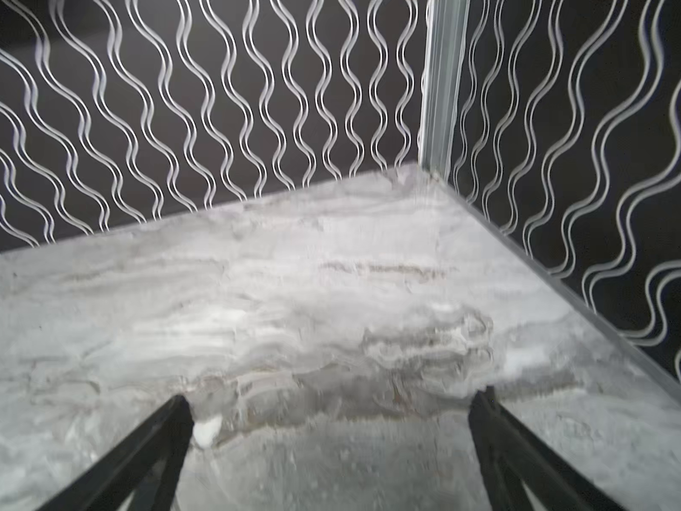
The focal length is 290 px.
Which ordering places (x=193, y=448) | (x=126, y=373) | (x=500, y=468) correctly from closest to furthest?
1. (x=500, y=468)
2. (x=193, y=448)
3. (x=126, y=373)

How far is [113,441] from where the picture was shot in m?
0.193

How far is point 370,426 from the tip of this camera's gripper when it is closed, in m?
0.110

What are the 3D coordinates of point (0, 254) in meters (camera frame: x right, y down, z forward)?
(-0.477, -0.001, 0.382)

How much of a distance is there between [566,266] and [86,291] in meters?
0.520

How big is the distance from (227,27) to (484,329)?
425 millimetres

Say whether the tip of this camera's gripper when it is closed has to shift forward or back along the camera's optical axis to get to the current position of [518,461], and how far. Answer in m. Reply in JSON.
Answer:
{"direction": "back", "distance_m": 0.020}

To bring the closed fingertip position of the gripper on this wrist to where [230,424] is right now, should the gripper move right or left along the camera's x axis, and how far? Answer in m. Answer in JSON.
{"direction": "left", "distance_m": 0.071}

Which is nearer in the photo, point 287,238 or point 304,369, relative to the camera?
point 304,369

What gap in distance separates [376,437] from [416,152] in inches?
16.74

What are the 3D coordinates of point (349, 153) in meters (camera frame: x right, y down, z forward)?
(0.014, -0.158, 0.465)

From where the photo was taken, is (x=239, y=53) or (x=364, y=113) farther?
(x=364, y=113)

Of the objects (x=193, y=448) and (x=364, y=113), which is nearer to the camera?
(x=193, y=448)

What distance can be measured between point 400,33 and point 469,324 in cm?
37.0

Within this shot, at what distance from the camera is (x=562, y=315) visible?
0.235m

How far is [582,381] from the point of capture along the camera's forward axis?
197 mm

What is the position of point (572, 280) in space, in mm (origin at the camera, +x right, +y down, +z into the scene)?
(238, 24, 303)

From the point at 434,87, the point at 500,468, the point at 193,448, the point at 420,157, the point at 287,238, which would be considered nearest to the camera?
the point at 500,468

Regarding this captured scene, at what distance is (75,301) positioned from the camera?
0.298 m

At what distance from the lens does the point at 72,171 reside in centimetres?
39.0

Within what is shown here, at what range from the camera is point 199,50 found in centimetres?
35.0

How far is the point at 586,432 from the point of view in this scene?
0.176 m

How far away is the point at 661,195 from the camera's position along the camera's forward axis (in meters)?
0.207

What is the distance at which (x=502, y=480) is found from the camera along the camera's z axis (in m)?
0.083

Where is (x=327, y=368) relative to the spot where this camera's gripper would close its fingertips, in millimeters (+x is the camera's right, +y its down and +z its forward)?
(-6, 33, 124)

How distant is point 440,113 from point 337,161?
0.172m

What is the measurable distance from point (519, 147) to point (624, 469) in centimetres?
27.8
